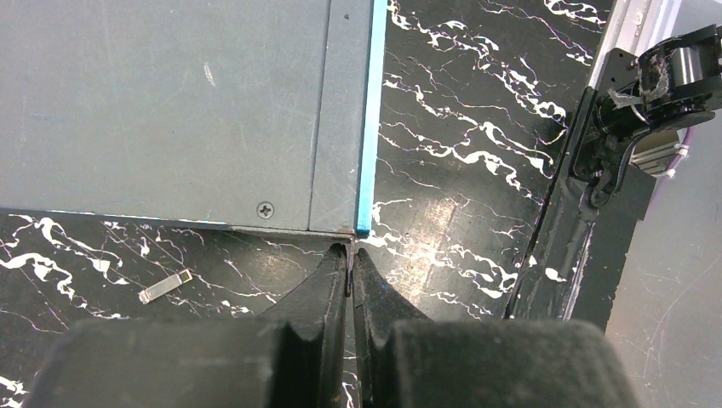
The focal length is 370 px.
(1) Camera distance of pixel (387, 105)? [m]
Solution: Approximately 0.465 m.
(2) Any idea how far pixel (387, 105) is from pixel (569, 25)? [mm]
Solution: It's about 291 mm.
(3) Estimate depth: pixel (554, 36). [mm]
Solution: Looks like 504 mm.
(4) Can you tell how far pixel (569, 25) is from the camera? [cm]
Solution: 50.9 cm from the camera.
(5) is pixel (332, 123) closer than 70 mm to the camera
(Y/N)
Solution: N.
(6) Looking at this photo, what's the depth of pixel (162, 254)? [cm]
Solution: Depth: 41.3 cm.
